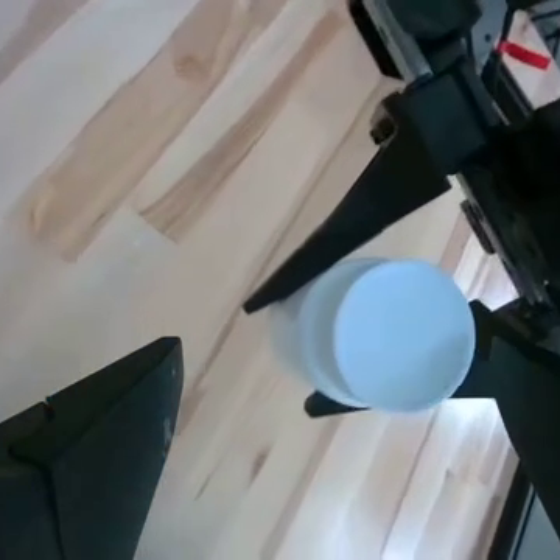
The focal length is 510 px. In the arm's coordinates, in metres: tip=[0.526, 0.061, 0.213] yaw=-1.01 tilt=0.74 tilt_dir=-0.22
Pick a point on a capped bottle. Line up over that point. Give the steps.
Capped bottle: pixel (391, 333)
Spot straight below the gripper: (343, 361)
Gap right in the picture: about 0.011 m
Gap up in the picture: about 0.007 m
Picture right, in the arm's axes = (cos(yaw), sin(yaw)) = (cos(-1.01), sin(-1.01)) = (0.532, -0.847)
Picture up, in the arm's axes = (-sin(yaw), cos(yaw)) = (0.847, 0.532)
Move = gap right * picture right + gap up * picture up = 0.011 * (0.532, -0.847) + 0.007 * (0.847, 0.532) = (0.012, -0.006) m
Target = tip + move = (0.526, 0.061) + (0.012, -0.006) = (0.538, 0.055) m
Distance to move = sqrt(0.012^2 + (-0.006)^2) = 0.013 m
Lined up already (within 0.02 m)? 0.013 < 0.02, so yes
